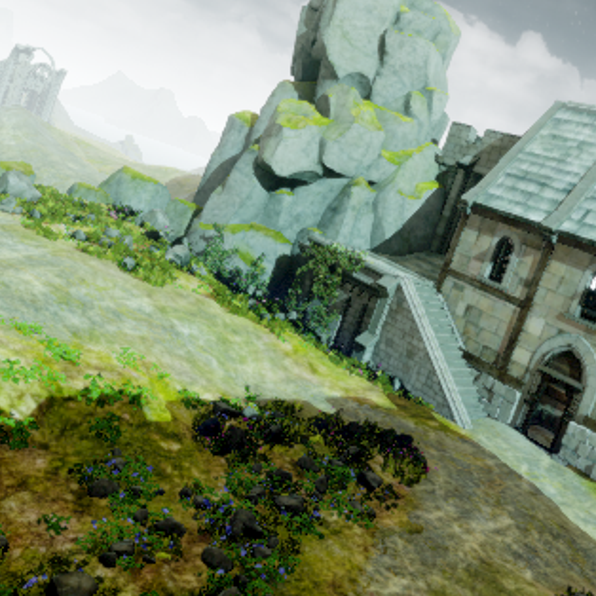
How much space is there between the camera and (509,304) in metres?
23.2

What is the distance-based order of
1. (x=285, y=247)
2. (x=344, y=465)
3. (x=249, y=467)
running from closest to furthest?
1. (x=249, y=467)
2. (x=344, y=465)
3. (x=285, y=247)

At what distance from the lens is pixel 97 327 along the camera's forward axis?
17.0 meters

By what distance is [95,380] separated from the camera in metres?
13.6

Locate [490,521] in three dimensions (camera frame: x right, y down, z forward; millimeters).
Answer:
(4811, 5392, 15483)

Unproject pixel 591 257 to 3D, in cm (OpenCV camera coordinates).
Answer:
(1060, -151, 2103)

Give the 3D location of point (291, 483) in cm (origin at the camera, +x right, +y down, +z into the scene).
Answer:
(-7, 385, 1371)

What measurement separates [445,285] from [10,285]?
16283mm

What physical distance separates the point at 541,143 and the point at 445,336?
31.6 feet

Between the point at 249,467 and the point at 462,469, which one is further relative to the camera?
the point at 462,469

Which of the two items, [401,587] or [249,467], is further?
[249,467]

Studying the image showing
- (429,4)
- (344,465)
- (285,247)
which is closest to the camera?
(344,465)

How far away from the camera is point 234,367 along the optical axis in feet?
63.7

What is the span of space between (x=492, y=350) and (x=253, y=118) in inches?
822

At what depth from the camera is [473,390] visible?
23.4 m

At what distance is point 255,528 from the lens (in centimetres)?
1163

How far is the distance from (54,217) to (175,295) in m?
6.44

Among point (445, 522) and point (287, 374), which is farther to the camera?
point (287, 374)

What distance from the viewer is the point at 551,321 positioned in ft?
72.0

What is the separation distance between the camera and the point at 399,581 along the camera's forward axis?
11891 mm

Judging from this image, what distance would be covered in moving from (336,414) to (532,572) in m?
6.23

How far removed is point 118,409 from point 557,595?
9941mm

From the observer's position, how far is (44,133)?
70.1 m
